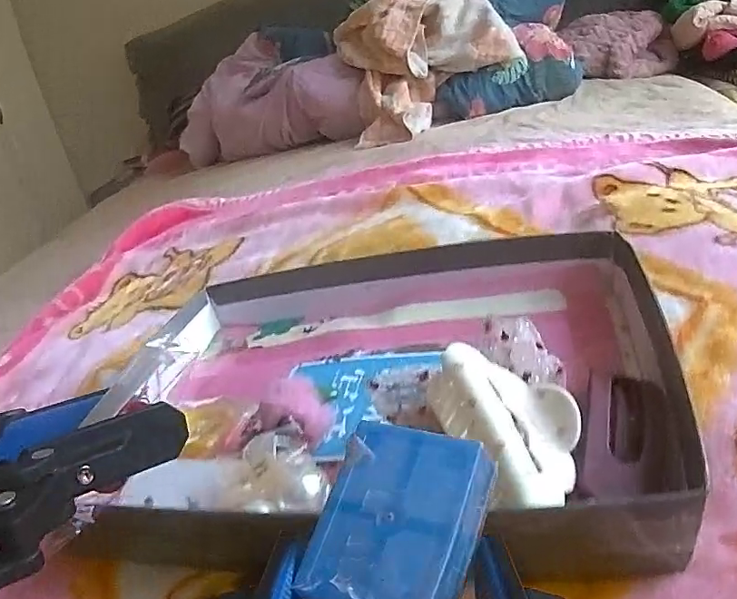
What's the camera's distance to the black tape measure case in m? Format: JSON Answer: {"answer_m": null}
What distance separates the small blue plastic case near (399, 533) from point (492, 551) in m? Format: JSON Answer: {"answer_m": 0.019}
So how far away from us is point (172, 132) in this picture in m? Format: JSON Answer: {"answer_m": 2.180}
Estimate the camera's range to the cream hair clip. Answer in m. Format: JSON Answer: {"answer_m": 0.180}
